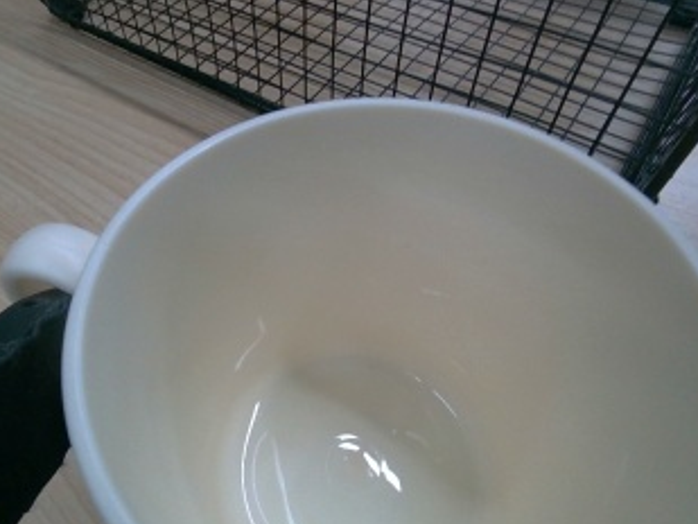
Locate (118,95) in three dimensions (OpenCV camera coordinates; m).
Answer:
(-0.115, -0.083, 0.233)

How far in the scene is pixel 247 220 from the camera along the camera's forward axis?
0.080m

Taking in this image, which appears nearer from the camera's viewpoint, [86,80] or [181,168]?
[181,168]

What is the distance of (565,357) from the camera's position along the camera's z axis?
3.29 inches

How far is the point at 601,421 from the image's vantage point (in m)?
0.077

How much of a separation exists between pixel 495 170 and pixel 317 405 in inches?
2.74

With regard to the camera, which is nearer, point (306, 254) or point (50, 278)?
point (50, 278)

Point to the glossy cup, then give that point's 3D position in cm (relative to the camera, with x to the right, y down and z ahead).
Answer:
(407, 335), at (1.3, 1.6, 11.0)

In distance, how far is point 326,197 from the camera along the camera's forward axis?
0.085m

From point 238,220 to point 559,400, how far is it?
61 mm

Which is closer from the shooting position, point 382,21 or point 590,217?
point 590,217

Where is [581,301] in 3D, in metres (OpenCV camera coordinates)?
(0.035, 0.006, 0.079)

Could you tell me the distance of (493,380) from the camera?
0.325ft

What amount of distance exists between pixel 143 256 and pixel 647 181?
5.73 inches

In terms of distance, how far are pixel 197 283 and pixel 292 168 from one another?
2.4 cm

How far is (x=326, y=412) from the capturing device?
117 millimetres

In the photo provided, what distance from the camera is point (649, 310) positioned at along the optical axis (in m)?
0.070

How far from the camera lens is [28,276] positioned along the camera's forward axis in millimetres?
71
